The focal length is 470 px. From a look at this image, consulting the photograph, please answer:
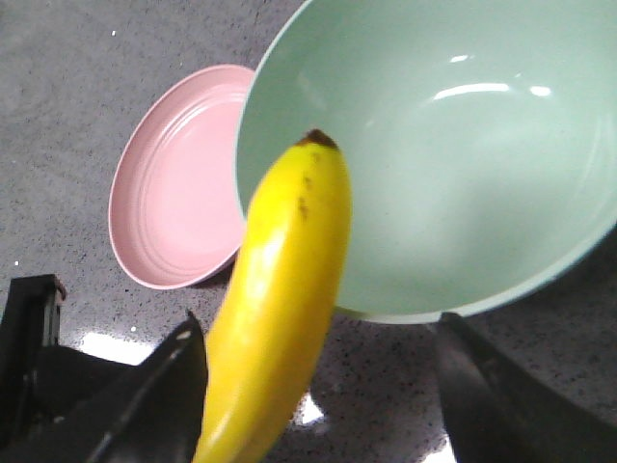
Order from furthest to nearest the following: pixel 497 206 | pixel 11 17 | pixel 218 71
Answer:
1. pixel 11 17
2. pixel 218 71
3. pixel 497 206

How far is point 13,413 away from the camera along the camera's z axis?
17.3 cm

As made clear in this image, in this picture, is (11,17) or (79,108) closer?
(79,108)

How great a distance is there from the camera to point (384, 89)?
0.30 metres

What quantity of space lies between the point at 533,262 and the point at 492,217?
4.4 centimetres

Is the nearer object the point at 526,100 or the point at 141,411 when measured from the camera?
the point at 141,411

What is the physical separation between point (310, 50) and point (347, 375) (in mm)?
196

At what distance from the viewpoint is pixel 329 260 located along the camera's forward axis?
163 mm

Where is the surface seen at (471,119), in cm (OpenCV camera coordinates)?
(9.6, -6.2, 28.6)

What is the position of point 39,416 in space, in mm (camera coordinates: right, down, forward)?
(-103, 73, 179)

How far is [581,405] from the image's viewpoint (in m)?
0.22

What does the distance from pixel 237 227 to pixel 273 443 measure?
0.22 meters

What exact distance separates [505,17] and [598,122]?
0.239 ft

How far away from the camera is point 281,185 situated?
167 mm

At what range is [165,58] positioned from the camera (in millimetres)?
529

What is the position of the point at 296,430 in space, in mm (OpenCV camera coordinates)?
(-10, 130, 294)

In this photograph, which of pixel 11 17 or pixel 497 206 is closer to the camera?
pixel 497 206

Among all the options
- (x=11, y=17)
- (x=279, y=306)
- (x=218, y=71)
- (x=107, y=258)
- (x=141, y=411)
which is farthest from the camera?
(x=11, y=17)

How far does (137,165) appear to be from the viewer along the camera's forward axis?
45.5cm

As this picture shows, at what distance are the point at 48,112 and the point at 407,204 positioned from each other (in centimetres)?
57.0

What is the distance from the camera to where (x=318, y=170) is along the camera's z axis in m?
0.17

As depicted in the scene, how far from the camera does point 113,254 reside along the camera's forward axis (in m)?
0.46

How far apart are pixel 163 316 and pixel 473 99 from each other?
29.0 centimetres
